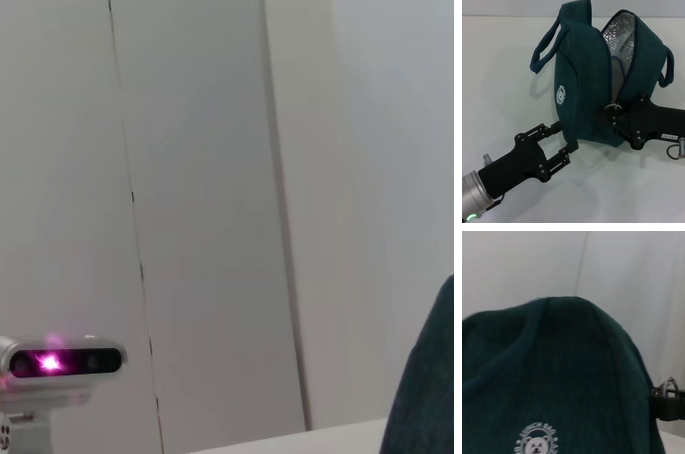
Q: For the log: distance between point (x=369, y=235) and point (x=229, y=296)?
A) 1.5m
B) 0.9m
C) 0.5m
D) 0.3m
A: C
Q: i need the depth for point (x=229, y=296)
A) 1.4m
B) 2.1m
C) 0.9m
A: A
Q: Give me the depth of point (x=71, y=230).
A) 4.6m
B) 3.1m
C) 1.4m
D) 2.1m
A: C
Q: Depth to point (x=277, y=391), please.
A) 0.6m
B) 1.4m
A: B
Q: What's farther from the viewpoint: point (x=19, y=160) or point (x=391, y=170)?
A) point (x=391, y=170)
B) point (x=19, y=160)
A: B
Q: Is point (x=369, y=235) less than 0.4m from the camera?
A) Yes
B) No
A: B
